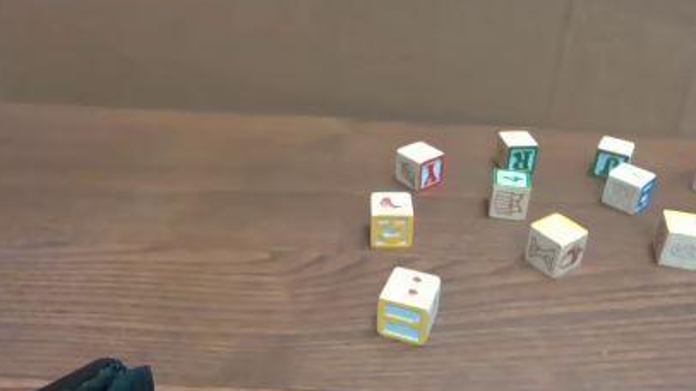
distance camera to pixel (436, 110) ... 616 millimeters
camera depth of pixel (635, 177) ... 442 millimeters
viewer distance to pixel (297, 24) ... 592 millimeters
deeper of pixel (0, 364) and pixel (652, 64) ... pixel (652, 64)
pixel (463, 155) distance to camera ... 544 millimeters
pixel (38, 129) z distance from camera ... 598 millimeters
